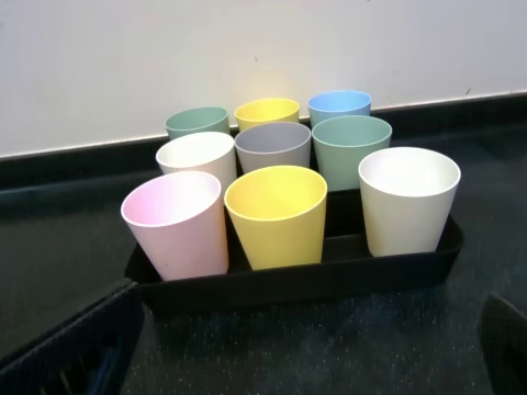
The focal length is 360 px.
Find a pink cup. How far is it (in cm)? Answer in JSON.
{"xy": [174, 224], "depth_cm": 23.8}
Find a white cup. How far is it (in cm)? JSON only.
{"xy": [410, 202], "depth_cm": 24.6}
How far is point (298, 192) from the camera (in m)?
0.296
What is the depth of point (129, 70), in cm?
43.8
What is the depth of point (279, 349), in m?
0.249
